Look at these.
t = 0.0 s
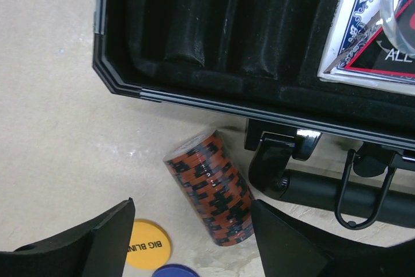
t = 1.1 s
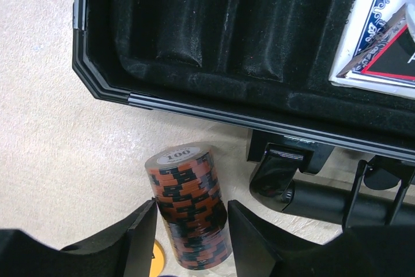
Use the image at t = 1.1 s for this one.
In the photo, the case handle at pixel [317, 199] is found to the right of the gripper.
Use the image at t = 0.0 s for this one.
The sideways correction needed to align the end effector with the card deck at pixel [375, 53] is nine centimetres right.
